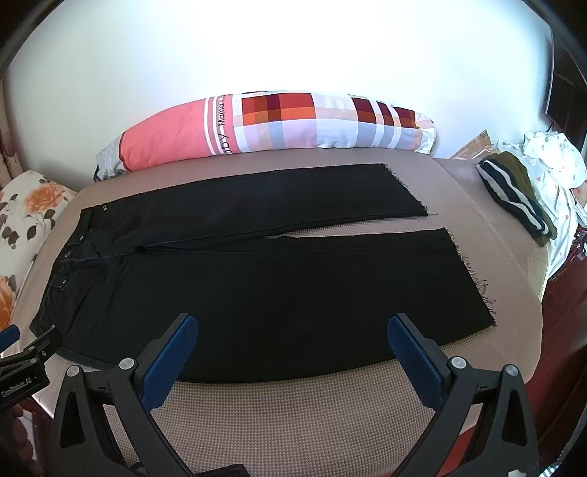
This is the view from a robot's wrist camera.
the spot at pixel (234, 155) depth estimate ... 52.9cm
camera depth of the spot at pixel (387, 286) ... 26.9cm
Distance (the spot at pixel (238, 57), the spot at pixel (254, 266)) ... 52.6cm
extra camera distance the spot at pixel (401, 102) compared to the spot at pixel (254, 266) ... 21.1cm
